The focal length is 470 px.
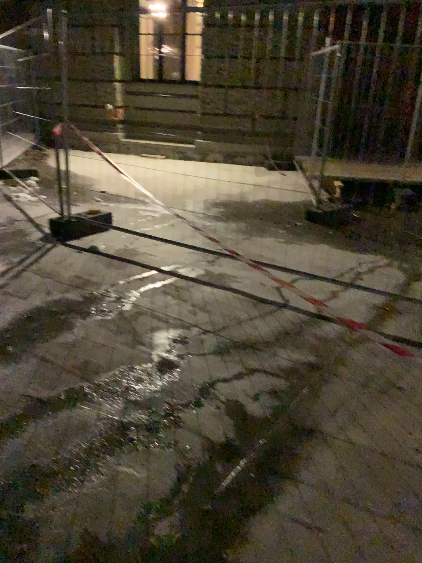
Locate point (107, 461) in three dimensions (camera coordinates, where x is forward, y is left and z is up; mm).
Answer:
(1842, 404, -734)

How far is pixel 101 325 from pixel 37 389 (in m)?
0.73

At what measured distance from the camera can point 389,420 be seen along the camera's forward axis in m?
2.19

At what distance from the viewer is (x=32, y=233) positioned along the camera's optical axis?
182 inches

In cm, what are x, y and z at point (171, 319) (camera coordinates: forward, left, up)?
(306, 25, -29)

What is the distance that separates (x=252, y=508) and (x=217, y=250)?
2.82 meters

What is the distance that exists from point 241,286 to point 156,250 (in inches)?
39.7

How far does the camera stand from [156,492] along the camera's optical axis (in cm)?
171

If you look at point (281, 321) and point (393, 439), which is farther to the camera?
point (281, 321)

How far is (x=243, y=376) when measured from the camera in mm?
2477

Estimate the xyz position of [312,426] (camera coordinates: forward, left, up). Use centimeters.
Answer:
(211, -46, -68)

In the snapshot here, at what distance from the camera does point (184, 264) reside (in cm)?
398

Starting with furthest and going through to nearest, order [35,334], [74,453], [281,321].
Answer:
[281,321], [35,334], [74,453]

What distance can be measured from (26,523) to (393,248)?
4.28m

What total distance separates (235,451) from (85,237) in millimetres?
3085

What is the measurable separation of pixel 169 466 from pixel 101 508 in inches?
12.5

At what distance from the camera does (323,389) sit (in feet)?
7.87

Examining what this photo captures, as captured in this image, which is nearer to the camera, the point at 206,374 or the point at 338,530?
the point at 338,530

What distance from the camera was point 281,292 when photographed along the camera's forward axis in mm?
3557

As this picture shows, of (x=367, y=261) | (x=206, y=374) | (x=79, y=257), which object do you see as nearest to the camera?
(x=206, y=374)

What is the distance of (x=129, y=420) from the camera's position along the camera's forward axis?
6.84 feet

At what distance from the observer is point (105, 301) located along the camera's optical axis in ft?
10.7
